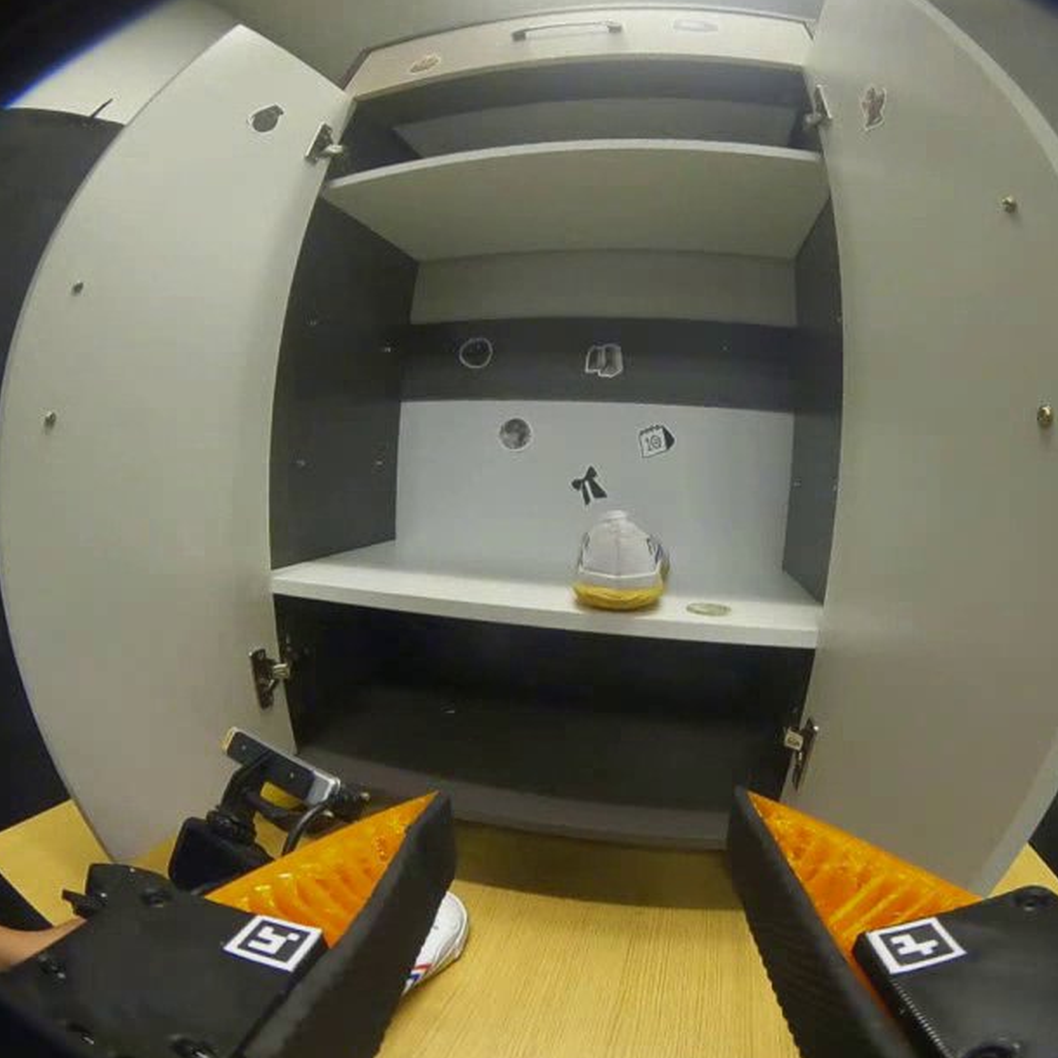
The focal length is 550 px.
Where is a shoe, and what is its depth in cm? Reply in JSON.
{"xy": [620, 554], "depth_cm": 40.0}
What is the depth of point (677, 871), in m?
0.457
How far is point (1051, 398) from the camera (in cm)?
12.3
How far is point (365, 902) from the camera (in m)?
0.083
